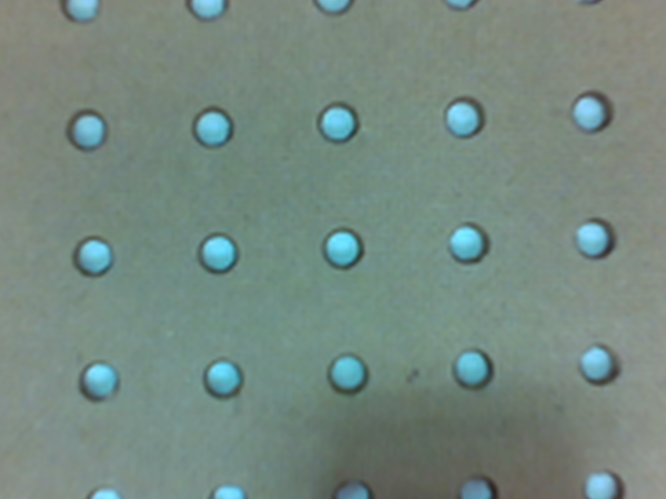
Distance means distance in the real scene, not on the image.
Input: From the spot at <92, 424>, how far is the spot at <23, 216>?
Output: 44 millimetres
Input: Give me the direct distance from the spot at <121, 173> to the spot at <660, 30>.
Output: 111 millimetres
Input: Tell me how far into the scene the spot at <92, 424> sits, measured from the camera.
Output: 222 millimetres
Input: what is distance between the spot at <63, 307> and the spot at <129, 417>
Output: 26 millimetres
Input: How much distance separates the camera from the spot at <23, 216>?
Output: 224 millimetres
